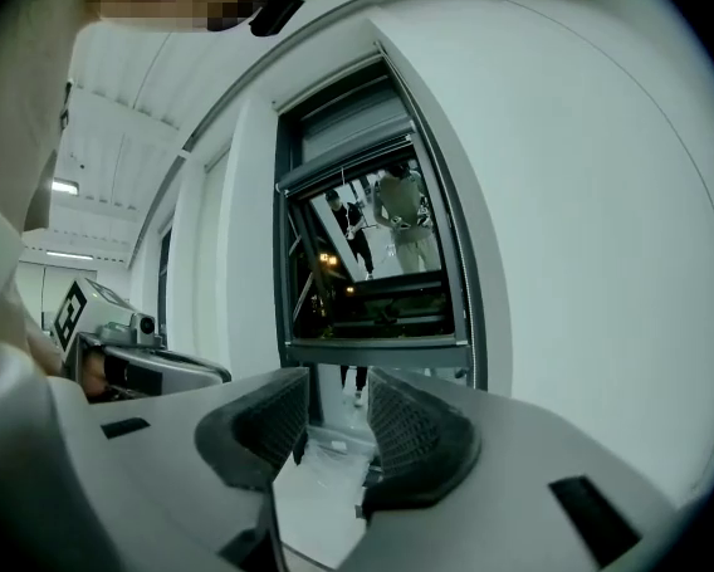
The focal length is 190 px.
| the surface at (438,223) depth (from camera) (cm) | 58 |
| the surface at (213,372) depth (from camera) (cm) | 12 |
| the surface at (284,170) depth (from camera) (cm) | 96 |
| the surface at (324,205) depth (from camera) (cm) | 119 |
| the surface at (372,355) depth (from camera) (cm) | 65 |
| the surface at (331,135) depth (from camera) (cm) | 107 |
